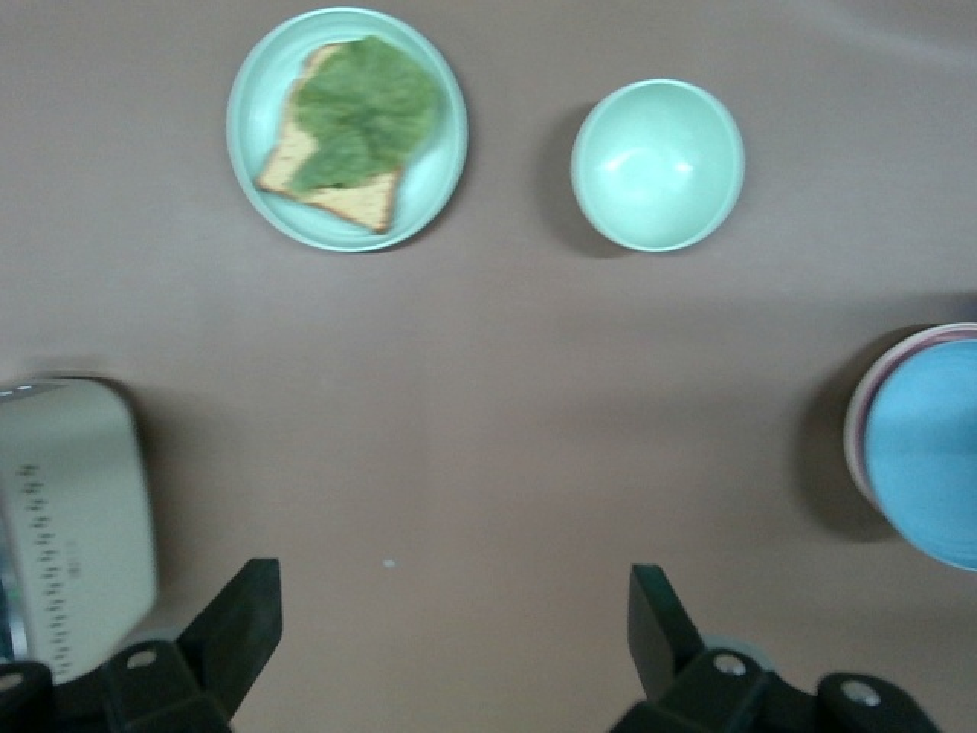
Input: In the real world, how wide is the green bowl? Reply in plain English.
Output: About 0.137 m, judging by the image.
